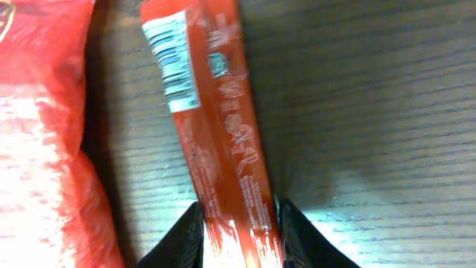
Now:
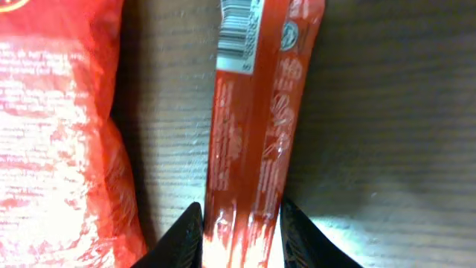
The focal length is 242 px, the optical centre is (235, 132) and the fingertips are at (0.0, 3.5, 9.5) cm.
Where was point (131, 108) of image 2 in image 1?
[102, 140]
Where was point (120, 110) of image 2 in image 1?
[91, 143]
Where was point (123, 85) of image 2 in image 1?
[92, 120]
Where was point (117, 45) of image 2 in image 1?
[83, 83]
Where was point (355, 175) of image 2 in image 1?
[317, 182]
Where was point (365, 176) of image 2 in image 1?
[326, 181]
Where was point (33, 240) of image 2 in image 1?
out of view
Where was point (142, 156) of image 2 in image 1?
[117, 185]
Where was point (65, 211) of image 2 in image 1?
[38, 250]
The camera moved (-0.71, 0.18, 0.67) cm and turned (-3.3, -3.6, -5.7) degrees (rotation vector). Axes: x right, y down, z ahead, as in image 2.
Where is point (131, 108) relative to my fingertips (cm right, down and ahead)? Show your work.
In image 1: (102, 140)
Lens distortion: small
With the camera's turn undone = (102, 140) rotated by (3.3, 3.6, 5.7) degrees = (122, 114)
Shift in x = 122 − 131 = -9 px, too small to triangulate
Depth ≈ 10.1 cm
Right of the camera = (x − centre x) × depth / focal length = (131 − 235) × 10.1 / 242 = -4.3 cm
Down from the camera = (y − centre y) × depth / focal length = (108 − 132) × 10.1 / 242 = -1.0 cm
Offset = (right, down, depth) − fingertips = (-4.3, -1.0, 10.1) − (0.0, 3.5, 9.5) = (-4.3, -4.5, 0.6) cm
Would closing now pinch that exact spot? no
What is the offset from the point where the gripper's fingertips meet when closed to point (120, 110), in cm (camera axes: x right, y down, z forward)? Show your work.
In image 1: (91, 143)
Lens distortion: small
With the camera's turn undone = (91, 143) rotated by (3.3, 3.6, 5.7) degrees = (111, 116)
Shift in x = 111 − 120 = -9 px, too small to triangulate
Depth ≈ 10.3 cm
Right of the camera = (x − centre x) × depth / focal length = (120 − 235) × 10.3 / 242 = -4.9 cm
Down from the camera = (y − centre y) × depth / focal length = (110 − 132) × 10.3 / 242 = -0.9 cm
Offset = (right, down, depth) − fingertips = (-4.9, -0.9, 10.3) − (0.0, 3.5, 9.5) = (-4.9, -4.4, 0.8) cm
Would closing now pinch that exact spot? no
